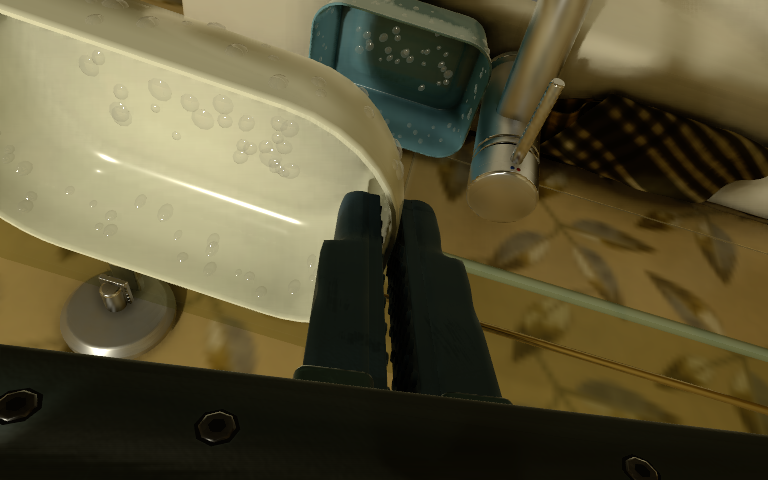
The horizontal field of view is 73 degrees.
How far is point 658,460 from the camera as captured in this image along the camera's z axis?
0.07 metres

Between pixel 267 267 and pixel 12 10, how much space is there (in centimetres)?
9.8

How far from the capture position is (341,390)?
65 millimetres

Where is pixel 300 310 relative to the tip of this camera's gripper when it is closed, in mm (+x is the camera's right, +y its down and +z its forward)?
(-27, 27, 17)

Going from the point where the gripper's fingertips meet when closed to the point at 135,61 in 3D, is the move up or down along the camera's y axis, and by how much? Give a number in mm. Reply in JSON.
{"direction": "up", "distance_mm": 46}

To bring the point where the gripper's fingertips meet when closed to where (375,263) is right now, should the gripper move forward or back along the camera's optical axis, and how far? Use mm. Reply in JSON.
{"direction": "back", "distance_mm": 37}

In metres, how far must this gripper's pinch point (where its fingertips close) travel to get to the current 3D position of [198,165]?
0.07

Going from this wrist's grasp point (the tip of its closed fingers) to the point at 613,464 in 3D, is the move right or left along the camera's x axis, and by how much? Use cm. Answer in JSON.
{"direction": "right", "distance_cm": 2.8}

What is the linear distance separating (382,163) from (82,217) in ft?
0.39

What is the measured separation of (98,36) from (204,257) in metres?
0.09

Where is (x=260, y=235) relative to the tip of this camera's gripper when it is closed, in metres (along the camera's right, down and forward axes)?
(-0.043, 0.003, 0.028)

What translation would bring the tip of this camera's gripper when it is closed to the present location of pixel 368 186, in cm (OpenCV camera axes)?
(-0.5, -1.2, 0.8)

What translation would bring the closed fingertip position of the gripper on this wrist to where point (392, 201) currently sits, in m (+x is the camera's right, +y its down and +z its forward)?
(0.002, -0.004, -0.035)

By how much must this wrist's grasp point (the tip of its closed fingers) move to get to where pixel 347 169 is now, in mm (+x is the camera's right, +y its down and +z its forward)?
(-11, -17, 6)

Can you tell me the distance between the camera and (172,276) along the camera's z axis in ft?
0.56

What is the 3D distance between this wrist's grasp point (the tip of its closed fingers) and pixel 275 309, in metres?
0.05

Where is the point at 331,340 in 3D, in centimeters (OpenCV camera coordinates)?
(-0.9, 1.8, 9.1)

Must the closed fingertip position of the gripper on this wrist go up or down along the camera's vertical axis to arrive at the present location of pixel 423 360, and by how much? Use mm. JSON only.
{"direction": "down", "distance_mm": 26}

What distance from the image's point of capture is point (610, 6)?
0.43 m

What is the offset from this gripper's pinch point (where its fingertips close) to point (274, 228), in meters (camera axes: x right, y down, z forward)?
(-0.038, 0.000, 0.028)
